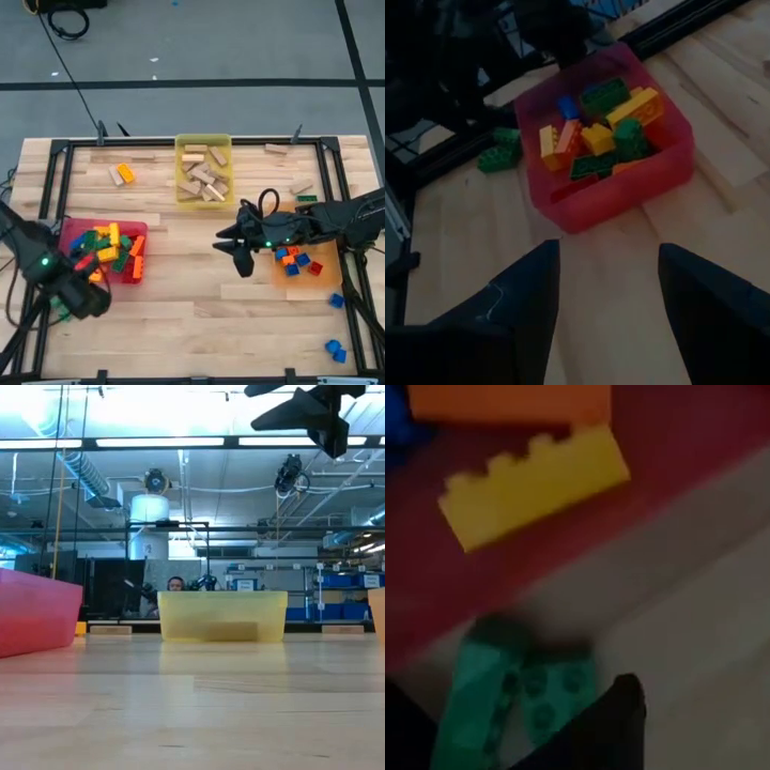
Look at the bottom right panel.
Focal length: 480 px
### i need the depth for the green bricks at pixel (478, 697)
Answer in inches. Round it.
8 inches.

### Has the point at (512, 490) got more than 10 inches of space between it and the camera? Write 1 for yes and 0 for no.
0

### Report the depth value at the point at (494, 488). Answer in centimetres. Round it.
18 centimetres.

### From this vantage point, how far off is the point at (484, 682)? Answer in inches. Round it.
8 inches.

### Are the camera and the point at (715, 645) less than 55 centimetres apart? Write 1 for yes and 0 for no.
1

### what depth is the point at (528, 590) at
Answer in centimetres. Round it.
23 centimetres.

